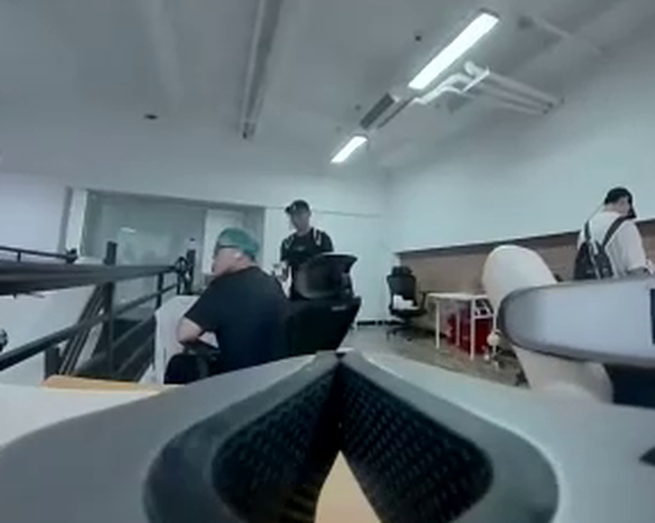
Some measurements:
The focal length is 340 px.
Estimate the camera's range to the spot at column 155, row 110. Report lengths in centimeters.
Somewhere near 492.0 cm.
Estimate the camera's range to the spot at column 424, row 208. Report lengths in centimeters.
Somewhere near 545.0 cm.
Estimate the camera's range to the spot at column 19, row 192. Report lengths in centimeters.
Somewhere near 457.2 cm.
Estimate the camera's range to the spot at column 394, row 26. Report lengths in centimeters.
Somewhere near 280.4 cm.
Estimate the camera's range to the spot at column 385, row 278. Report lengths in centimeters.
Somewhere near 657.7 cm.
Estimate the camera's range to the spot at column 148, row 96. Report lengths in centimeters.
Somewhere near 447.9 cm.
